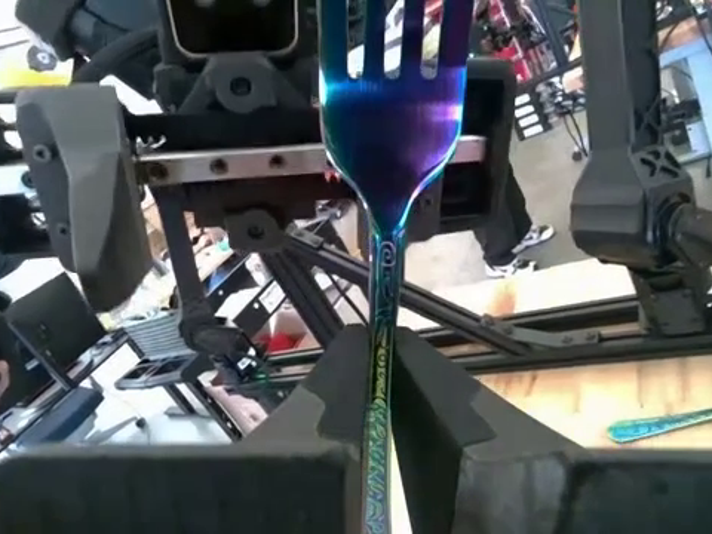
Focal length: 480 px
1. I want to know how far pixel x=417, y=160 is from the camera.
3.7 in
2. Which object, the iridescent fork at x=384, y=134 or pixel x=693, y=319, has more distance to the camera?
pixel x=693, y=319
3. Estimate depth: pixel x=611, y=132.
14.5 in
4. distance the iridescent fork at x=384, y=134 and pixel x=98, y=45
7.4 in
5. distance from camera to pixel x=319, y=427?
2.4 in
6. Depth to pixel x=648, y=368, please.
16.9 in
